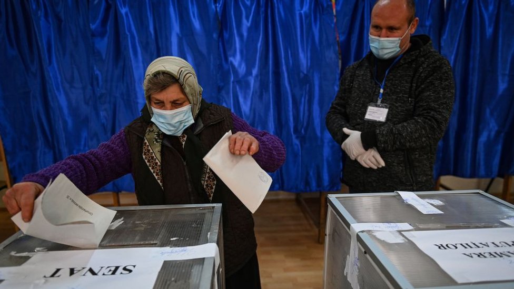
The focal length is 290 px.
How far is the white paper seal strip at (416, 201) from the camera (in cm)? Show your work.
Edge pixels: (396, 192), (443, 212)
Real size: about 15.5 cm
Size in the image = sqrt((443 - 396)^2 + (212 - 192)^2) = 51 px
Distance from the camera = focal length * real size / size in the image = 290 * 15.5 / 51 = 88.1 cm
